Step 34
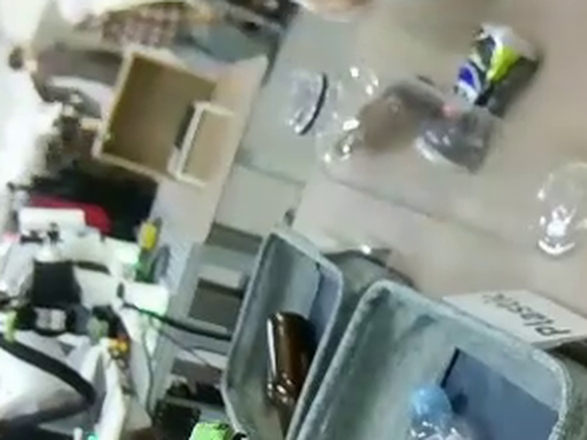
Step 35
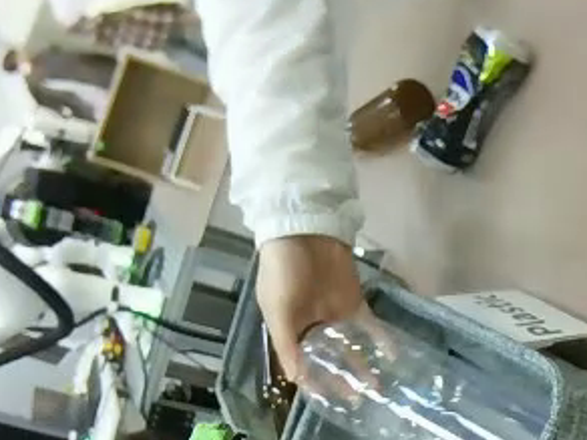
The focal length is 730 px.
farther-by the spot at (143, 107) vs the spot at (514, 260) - 2.0 metres
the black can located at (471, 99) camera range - 0.6 metres
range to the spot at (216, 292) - 2.5 metres
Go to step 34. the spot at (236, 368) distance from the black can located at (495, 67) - 0.5 metres
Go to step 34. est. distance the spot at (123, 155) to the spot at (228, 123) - 0.5 metres
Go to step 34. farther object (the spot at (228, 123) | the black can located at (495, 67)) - The spot at (228, 123)
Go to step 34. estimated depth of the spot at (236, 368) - 0.9 metres
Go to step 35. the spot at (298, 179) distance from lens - 0.5 metres
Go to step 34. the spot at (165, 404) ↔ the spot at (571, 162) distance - 2.1 metres
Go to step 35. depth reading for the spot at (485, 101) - 0.6 metres
